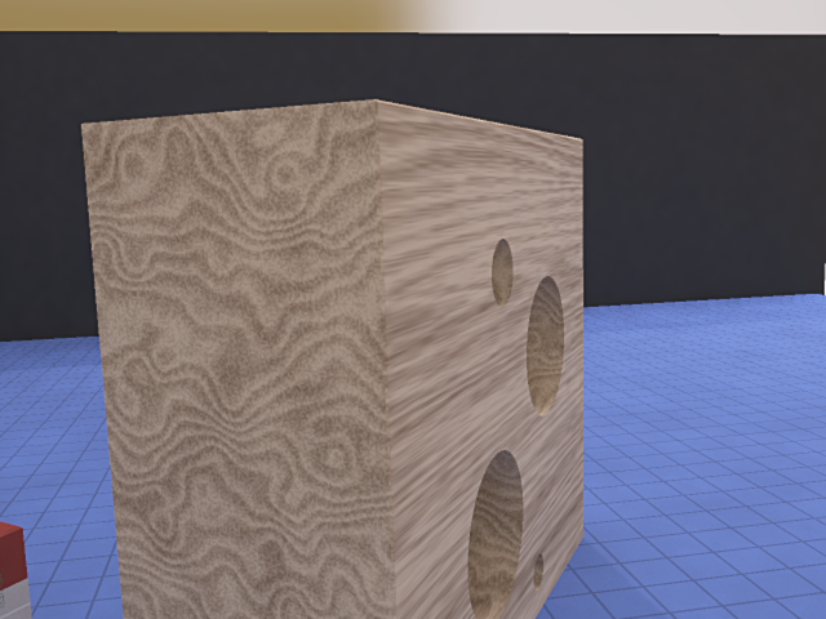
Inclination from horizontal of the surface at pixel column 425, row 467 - 90°
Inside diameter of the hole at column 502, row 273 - 1.8 cm
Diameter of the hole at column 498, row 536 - 4.6 cm
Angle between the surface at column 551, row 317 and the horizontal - 75°
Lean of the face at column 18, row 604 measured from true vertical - 0°
